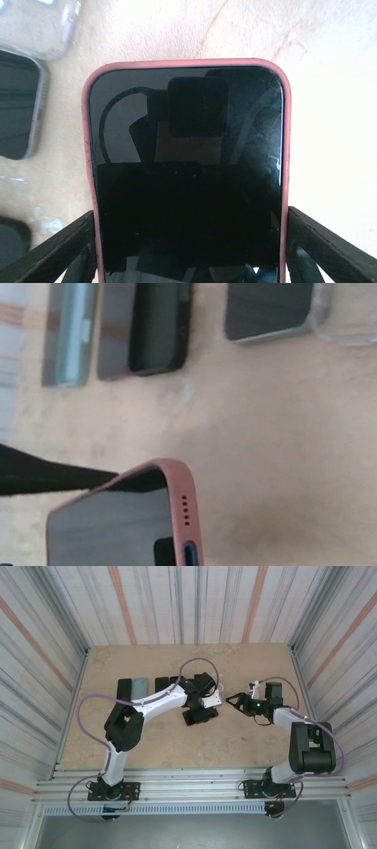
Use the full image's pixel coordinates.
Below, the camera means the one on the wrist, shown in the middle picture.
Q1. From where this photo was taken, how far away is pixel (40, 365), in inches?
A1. About 24.9 inches

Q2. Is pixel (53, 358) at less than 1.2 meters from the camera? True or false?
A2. True

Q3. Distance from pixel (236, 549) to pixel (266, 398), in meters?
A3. About 0.079 meters

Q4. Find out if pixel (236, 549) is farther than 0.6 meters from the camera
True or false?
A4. False

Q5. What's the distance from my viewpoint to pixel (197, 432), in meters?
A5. About 0.289 meters

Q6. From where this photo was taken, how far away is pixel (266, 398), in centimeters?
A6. About 23.7 centimeters

